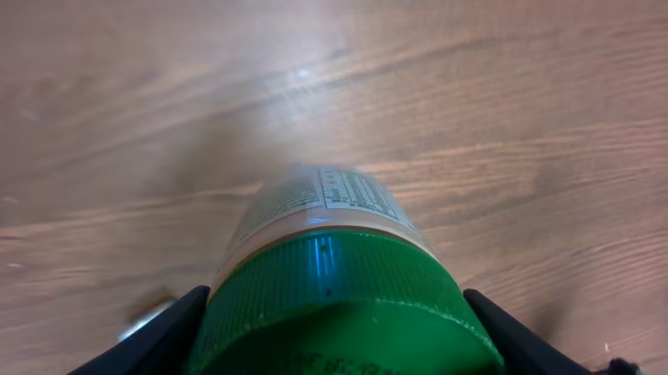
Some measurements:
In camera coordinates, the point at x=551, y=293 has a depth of 460 millimeters.
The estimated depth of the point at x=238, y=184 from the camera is 344 millimeters.
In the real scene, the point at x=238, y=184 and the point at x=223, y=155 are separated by 32 millimeters, point to point.
